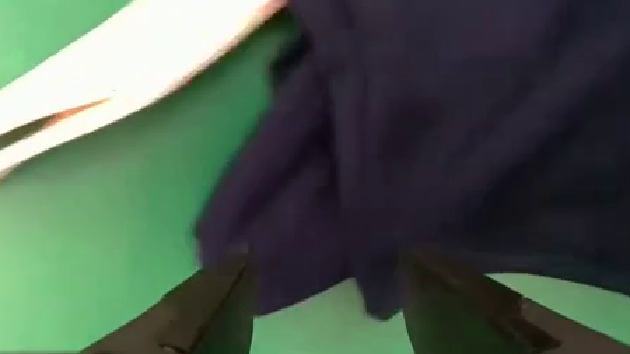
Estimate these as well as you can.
From the viewpoint of this photo, the spot at (468, 189) is 0.13m away.
The nearer to the camera, of the spot at (415, 7) and the spot at (401, 342), is the spot at (415, 7).
The camera is separated from the spot at (514, 160) by 0.13m.
